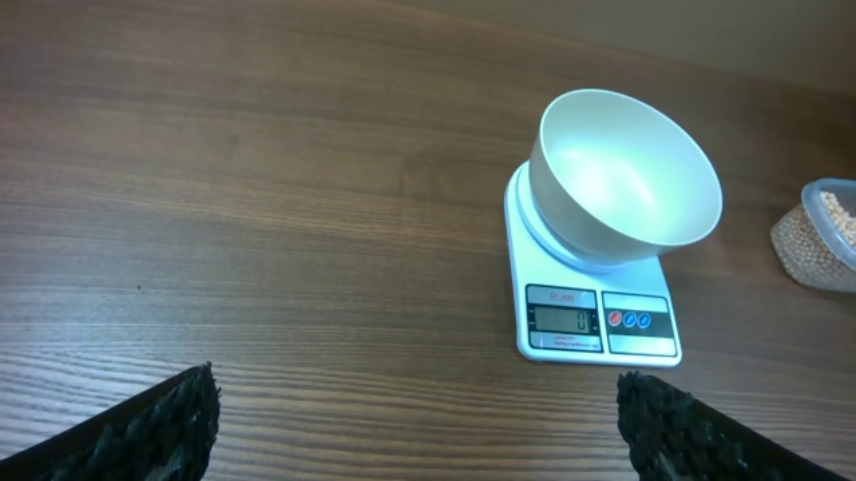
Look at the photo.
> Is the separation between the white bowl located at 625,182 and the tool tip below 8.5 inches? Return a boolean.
False
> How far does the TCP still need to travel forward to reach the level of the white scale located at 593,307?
Around 243 millimetres to go.
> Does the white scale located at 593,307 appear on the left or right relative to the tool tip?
For the white scale located at 593,307, it's right.
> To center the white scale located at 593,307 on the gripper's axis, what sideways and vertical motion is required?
It's 143 millimetres to the right and 146 millimetres down.
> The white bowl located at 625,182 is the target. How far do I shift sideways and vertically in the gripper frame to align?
Aligning the claw with the white bowl located at 625,182 in the tool frame takes 195 millimetres to the right and 64 millimetres down.
